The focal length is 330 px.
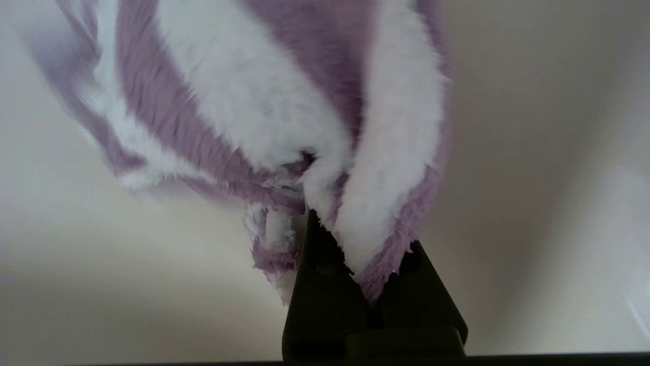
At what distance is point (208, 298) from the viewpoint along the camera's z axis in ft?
0.627

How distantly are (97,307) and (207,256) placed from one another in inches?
2.60

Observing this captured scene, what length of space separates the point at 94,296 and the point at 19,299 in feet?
0.119

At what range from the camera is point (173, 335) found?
188mm

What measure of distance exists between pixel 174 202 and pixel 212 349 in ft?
0.297

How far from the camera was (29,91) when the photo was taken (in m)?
0.158

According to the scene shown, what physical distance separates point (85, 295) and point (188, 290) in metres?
0.055

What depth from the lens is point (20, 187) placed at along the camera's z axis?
17.1 cm

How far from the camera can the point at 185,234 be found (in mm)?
187

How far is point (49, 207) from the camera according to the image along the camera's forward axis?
0.574 ft

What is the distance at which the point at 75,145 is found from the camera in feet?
0.552

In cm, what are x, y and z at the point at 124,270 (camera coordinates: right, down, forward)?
(-11.5, 4.9, 18.4)

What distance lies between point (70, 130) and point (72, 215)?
4.7 cm

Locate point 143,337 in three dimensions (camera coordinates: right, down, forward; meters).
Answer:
(-0.105, 0.088, 0.185)

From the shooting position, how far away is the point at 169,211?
0.596 feet

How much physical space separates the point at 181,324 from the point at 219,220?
0.066 metres

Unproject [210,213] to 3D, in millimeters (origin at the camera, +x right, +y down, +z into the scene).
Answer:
(-64, 16, 181)

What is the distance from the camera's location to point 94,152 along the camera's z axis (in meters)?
0.170
